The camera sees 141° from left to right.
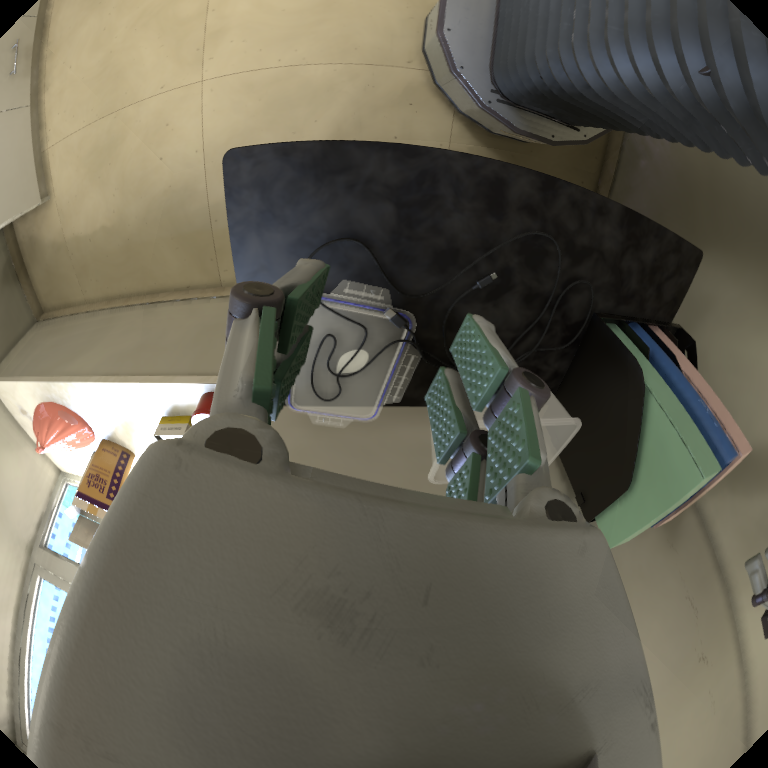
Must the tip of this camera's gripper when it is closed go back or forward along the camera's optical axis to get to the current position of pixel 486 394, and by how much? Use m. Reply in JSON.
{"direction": "back", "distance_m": 0.026}

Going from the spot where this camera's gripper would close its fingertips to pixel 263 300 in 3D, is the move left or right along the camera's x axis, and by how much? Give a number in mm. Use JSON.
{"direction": "left", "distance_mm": 30}

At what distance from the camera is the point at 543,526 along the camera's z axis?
0.139 ft

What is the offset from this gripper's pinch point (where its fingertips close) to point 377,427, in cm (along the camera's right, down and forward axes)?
(-1.3, 10.5, 52.5)

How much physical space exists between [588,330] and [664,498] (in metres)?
0.299

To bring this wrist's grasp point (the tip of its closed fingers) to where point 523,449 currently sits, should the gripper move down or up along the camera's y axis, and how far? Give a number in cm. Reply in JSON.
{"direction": "down", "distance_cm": 2.8}

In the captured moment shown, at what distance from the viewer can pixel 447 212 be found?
1.056ft

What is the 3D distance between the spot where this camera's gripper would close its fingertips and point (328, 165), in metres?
0.273

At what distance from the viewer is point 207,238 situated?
914mm

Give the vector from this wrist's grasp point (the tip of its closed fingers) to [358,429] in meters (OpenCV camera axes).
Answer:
(-0.052, 0.108, 0.517)

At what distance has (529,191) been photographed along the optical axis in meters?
0.300

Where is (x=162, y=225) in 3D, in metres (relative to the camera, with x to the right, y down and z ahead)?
(-0.817, -0.584, 0.839)

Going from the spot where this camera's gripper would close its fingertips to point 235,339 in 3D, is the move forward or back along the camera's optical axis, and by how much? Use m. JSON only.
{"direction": "back", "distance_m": 0.062}

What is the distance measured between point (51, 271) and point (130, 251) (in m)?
0.592

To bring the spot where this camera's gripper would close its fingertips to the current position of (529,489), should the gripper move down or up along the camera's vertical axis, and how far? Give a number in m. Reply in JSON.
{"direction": "down", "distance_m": 0.036}

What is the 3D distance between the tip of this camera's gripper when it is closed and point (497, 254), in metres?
0.316

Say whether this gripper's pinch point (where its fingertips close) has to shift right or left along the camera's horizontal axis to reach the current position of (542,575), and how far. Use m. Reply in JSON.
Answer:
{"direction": "right", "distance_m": 0.023}

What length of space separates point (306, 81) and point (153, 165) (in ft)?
1.938

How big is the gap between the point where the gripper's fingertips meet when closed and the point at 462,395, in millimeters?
39

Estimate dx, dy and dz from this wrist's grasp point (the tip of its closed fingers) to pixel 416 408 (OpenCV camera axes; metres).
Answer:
(0.075, 0.068, 0.573)
